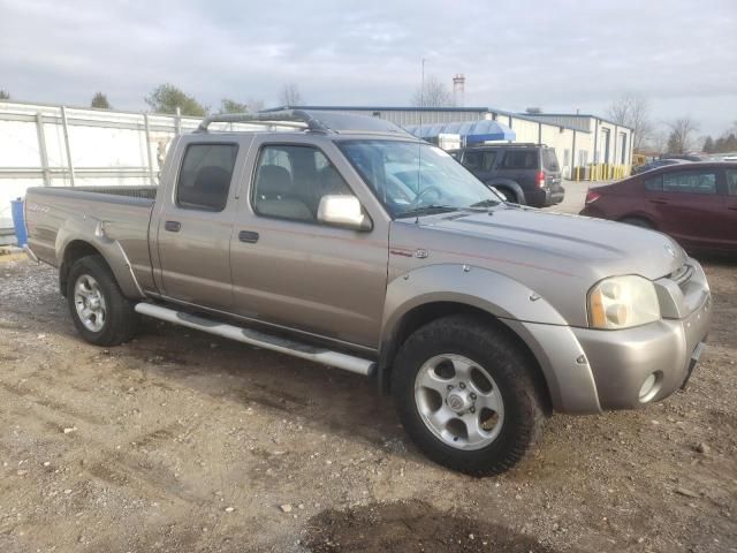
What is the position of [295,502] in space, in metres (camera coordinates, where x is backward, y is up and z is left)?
(-3.04, -1.13, 0.37)

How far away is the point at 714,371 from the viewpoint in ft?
15.3

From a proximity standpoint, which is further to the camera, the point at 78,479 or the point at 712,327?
the point at 712,327

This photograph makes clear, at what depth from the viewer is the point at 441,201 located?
13.0 feet

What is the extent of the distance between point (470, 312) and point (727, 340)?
136 inches

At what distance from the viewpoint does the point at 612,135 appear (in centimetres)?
6469

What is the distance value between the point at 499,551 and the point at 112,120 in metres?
15.0

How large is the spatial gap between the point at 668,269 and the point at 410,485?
5.92 ft

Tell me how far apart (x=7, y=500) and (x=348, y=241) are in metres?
2.22

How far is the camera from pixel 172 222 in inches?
179

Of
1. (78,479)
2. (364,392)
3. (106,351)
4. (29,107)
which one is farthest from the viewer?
(29,107)

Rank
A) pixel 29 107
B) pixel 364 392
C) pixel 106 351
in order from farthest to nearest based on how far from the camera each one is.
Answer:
pixel 29 107 → pixel 106 351 → pixel 364 392

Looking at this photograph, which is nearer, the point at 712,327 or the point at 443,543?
the point at 443,543

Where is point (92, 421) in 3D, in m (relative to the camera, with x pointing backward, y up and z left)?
(-3.96, -0.94, 1.80)

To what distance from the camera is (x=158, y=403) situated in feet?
13.8

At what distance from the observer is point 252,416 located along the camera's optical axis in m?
4.00

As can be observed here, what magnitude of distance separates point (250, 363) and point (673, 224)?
6.88 m

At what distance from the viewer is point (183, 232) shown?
4.45 metres

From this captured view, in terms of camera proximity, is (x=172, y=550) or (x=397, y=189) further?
(x=397, y=189)

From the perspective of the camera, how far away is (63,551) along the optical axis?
2682 millimetres

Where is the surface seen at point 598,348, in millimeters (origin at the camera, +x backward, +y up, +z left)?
(-2824, -335, -1068)

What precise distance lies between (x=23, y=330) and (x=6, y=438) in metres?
2.57

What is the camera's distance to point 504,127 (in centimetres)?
3012
